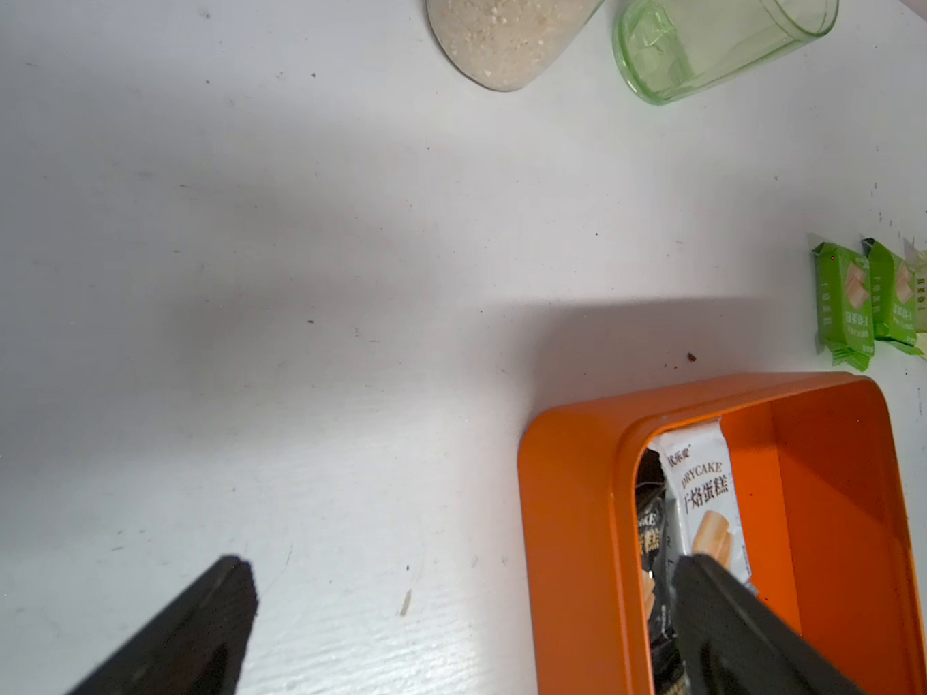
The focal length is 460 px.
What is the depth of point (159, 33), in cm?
15.0
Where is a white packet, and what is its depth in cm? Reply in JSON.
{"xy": [694, 448], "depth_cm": 19.7}
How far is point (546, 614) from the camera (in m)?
0.179
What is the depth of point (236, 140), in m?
0.157
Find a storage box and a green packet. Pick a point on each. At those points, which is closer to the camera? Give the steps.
Storage box: at (808, 431), depth ≈ 26.0 cm
Green packet: at (890, 272), depth ≈ 34.8 cm
Depths: 26.0 < 34.8
Answer: storage box
